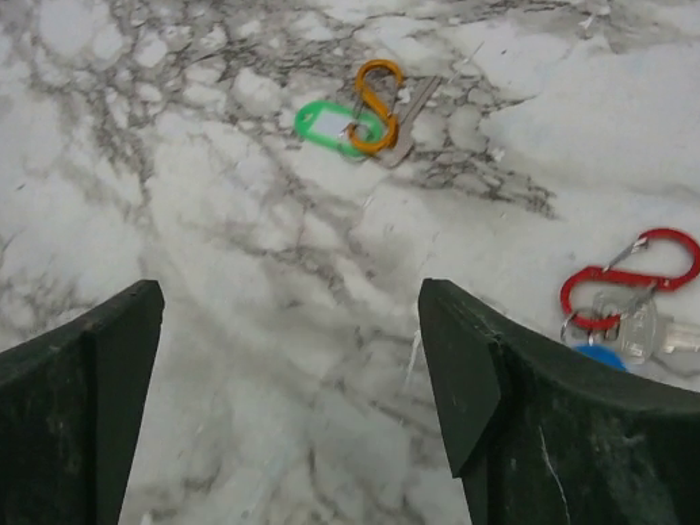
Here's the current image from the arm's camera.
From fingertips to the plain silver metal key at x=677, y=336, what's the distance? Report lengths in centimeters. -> 13.7 centimeters.
